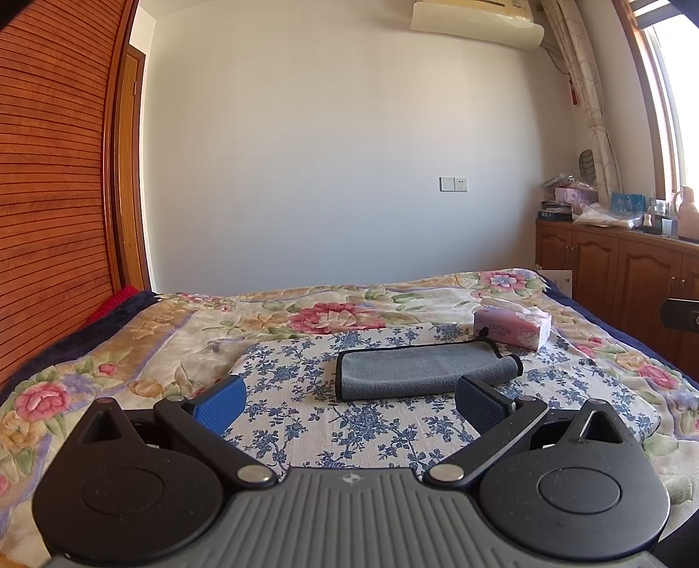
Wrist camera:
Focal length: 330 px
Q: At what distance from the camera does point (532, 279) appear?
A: 109.0 cm
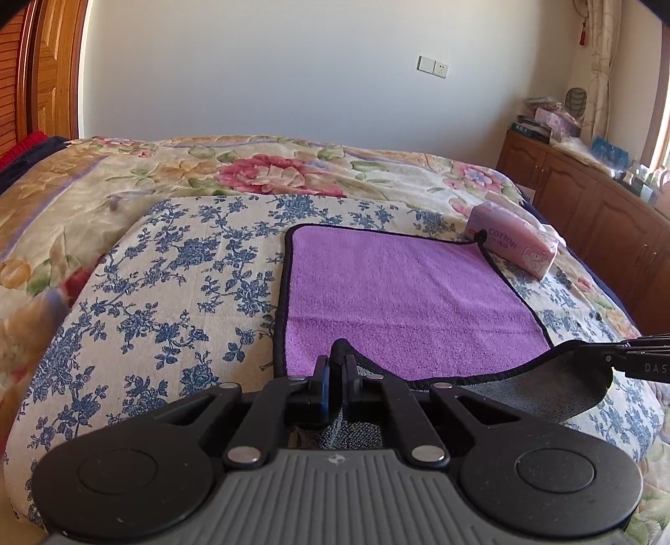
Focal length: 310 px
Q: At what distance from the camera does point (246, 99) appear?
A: 131.9 cm
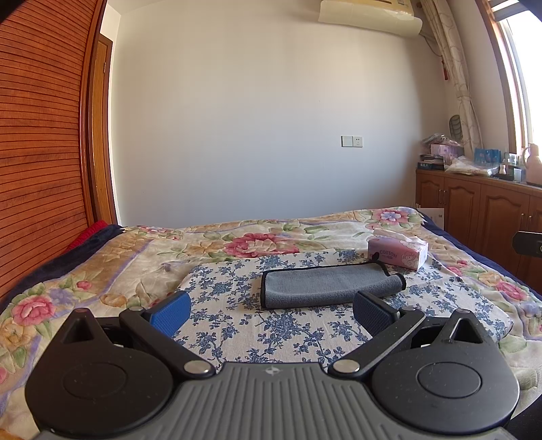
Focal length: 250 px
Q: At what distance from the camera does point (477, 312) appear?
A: 35.5 cm
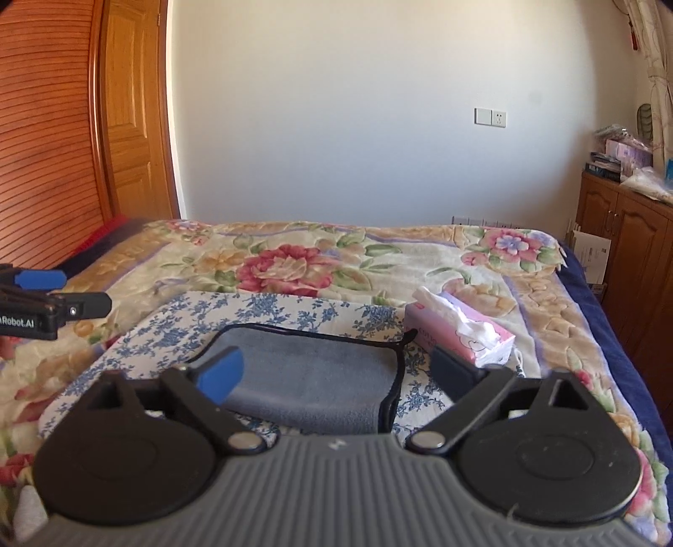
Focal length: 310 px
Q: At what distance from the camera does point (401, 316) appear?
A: 54.2 cm
